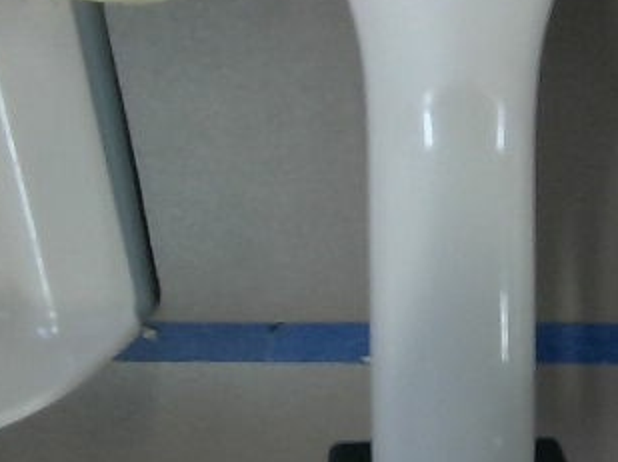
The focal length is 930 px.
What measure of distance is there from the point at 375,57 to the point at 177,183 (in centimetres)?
7.4

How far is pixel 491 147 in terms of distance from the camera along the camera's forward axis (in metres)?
0.123

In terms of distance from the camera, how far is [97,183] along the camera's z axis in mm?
187

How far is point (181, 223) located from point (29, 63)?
43 mm

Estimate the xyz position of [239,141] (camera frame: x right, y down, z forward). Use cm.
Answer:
(-1.4, -1.8, 18.4)

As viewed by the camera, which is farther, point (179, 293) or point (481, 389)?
point (179, 293)

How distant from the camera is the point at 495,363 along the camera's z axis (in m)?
0.128

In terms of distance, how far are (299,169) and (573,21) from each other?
0.060m

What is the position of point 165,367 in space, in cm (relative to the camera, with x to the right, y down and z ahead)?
(-3.1, 3.0, 20.9)

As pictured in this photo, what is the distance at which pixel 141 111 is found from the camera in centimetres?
18.4

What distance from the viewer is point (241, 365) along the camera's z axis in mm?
207

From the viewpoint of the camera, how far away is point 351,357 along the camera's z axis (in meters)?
0.203

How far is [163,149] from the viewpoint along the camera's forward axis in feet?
0.613

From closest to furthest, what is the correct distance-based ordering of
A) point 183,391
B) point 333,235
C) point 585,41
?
point 585,41 → point 333,235 → point 183,391

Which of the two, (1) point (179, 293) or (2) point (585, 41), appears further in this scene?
(1) point (179, 293)

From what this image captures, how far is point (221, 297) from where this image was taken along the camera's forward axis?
7.87 inches

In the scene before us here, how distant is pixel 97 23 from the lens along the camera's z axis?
17.7 centimetres

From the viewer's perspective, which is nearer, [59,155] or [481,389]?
[481,389]

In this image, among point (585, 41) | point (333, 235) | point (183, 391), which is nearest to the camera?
point (585, 41)

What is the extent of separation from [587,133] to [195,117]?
0.251ft

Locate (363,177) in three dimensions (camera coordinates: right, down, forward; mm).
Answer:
(11, -11, 185)

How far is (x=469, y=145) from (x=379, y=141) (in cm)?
1.3
